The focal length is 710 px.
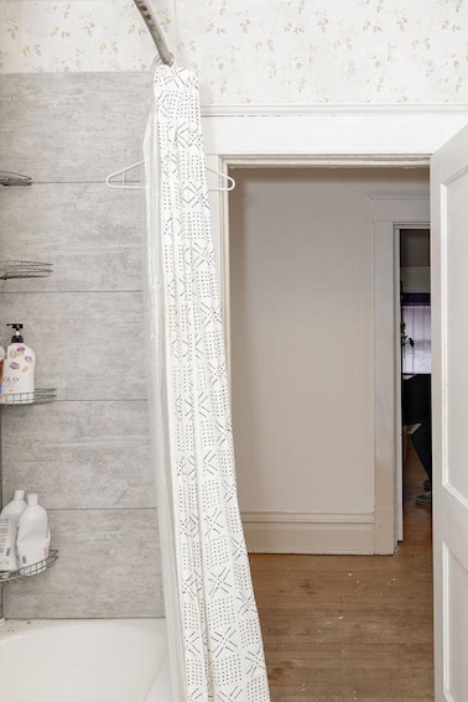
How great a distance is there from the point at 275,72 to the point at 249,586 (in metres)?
1.51

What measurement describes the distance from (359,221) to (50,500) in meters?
2.48

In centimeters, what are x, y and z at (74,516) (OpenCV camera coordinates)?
(-50, 53, 230)

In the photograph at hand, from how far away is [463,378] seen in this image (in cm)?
188

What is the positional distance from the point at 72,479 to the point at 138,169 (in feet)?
3.26

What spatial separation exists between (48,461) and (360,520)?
7.64 ft

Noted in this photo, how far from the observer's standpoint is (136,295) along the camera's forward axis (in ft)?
7.32

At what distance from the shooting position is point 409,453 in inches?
246

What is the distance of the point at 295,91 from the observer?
2187 millimetres

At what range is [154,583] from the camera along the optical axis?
7.51ft

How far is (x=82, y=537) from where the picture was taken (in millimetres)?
2302

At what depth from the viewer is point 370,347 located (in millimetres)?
4062

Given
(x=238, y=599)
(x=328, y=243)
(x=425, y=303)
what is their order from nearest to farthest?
1. (x=238, y=599)
2. (x=328, y=243)
3. (x=425, y=303)

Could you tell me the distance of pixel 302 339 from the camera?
4.10 m

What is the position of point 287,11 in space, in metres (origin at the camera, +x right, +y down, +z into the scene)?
(0.17, -1.04, 2.19)

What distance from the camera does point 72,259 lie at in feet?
7.36

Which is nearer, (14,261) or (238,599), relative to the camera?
(238,599)

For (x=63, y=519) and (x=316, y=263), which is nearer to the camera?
(x=63, y=519)

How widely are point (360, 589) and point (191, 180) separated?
2548 mm

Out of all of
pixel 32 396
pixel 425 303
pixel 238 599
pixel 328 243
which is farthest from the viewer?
pixel 425 303

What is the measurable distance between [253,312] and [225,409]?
230 cm

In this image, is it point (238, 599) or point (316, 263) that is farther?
point (316, 263)

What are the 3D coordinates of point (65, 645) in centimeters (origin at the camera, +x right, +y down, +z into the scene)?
(-52, 91, 224)
